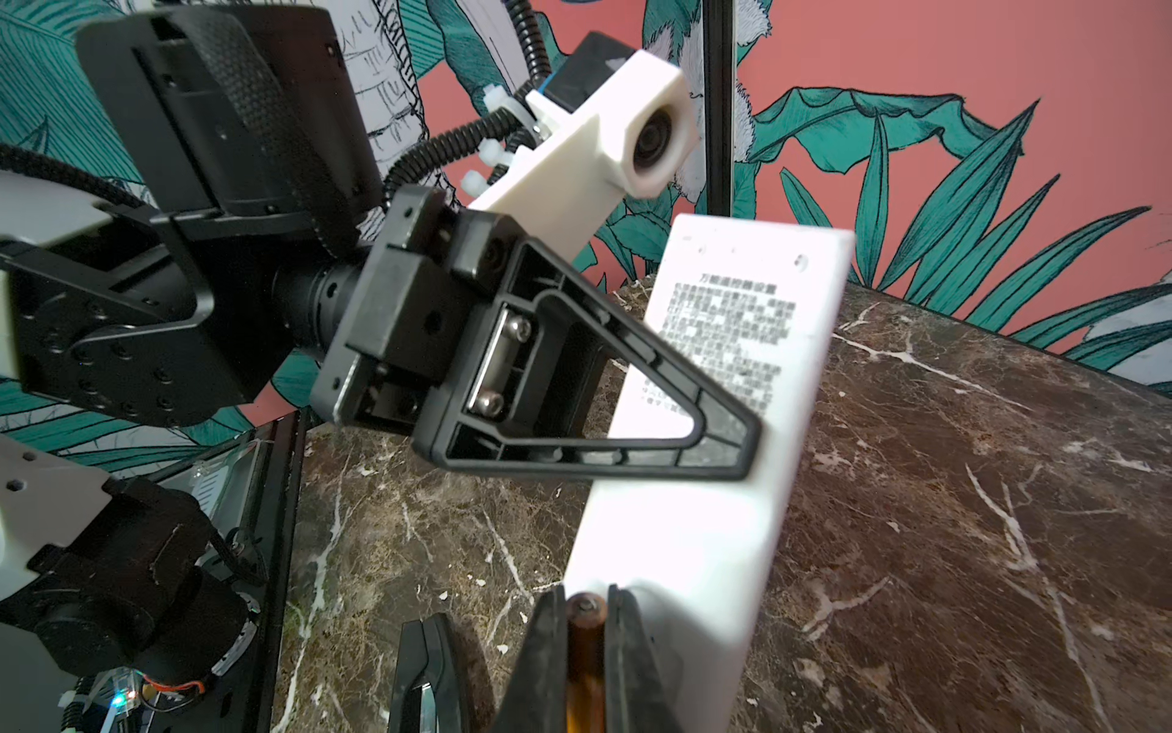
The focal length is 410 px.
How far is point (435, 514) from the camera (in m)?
0.398
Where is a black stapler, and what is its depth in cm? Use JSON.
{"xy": [425, 673], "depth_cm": 26.6}
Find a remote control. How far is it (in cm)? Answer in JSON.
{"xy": [697, 545], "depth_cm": 10.1}
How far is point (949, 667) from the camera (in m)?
0.236
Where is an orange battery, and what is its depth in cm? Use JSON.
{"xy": [584, 639], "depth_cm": 8.2}
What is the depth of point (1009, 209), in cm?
40.4
